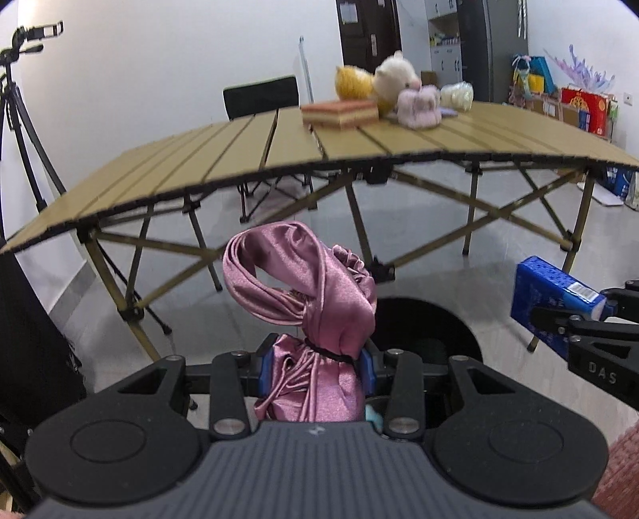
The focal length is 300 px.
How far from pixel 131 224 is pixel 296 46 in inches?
58.85

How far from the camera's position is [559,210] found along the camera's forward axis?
1.11m

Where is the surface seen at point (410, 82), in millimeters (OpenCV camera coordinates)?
(128, -257, 341)

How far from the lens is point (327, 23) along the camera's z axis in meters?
1.40

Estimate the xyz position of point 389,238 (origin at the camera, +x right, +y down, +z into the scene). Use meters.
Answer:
(0.261, -0.106, 1.059)

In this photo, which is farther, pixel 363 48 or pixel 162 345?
pixel 363 48

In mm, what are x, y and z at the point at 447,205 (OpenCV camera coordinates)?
(572, -274, 1219)

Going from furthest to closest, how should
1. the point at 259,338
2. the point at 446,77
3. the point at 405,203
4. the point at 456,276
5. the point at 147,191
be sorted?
the point at 446,77
the point at 405,203
the point at 456,276
the point at 259,338
the point at 147,191

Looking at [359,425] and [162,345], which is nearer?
[359,425]

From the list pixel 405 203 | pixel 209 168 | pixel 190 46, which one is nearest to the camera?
pixel 209 168

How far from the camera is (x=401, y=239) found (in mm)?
1043

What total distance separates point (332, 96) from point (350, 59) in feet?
7.96

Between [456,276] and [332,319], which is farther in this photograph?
[456,276]

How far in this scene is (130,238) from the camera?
0.34 metres

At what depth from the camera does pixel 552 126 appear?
42.3cm

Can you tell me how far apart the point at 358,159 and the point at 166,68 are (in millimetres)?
1980

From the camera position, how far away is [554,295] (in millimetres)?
153

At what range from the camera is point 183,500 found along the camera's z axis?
0.116 feet

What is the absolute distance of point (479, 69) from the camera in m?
2.10

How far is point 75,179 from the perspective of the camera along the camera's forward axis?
5.764 ft

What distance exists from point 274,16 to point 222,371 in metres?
2.04

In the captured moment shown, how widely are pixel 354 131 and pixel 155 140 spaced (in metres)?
1.94

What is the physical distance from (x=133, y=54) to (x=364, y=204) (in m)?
1.85
